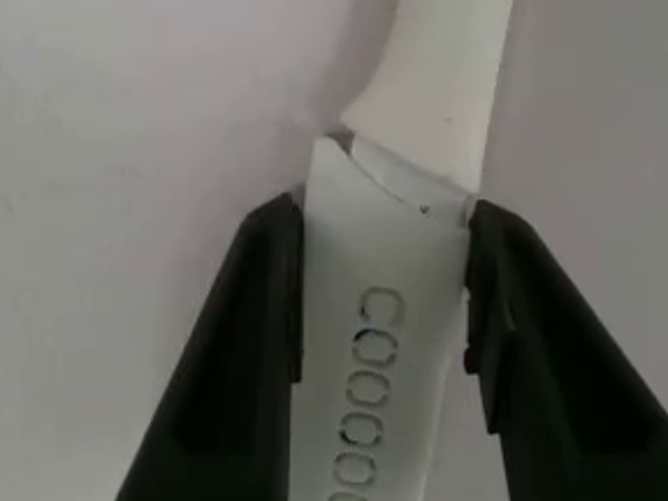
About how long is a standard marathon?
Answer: A standard marathon is about 42.2 kilometres long.
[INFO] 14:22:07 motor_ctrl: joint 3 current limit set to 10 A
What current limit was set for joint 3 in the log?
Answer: 10 A
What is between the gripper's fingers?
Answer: A long, flat handle with oval marks
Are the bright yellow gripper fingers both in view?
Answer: Both fingers are in view, but they are black, not yellow.
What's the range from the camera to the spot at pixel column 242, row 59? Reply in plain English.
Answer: Approximately 13.3 cm.
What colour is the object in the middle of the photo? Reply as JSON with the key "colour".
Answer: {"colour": "white"}
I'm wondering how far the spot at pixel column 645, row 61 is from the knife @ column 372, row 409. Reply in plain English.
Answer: About 8.1 cm, straight-line.
